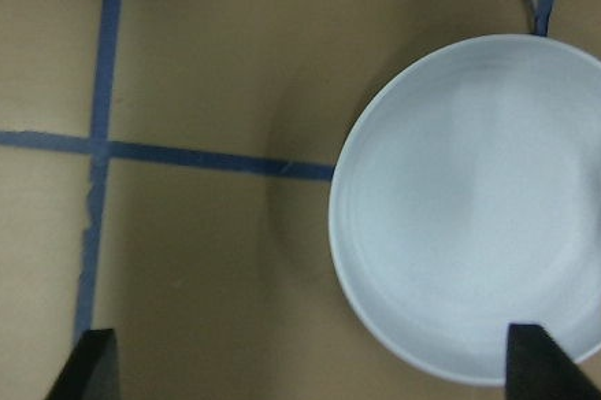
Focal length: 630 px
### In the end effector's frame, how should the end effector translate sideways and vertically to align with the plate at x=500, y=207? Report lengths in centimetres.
12.8 centimetres to the right, then 2.3 centimetres down

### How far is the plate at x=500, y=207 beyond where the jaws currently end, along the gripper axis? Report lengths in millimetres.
213 millimetres

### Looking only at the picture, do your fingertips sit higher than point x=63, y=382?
yes

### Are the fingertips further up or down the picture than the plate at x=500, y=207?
down

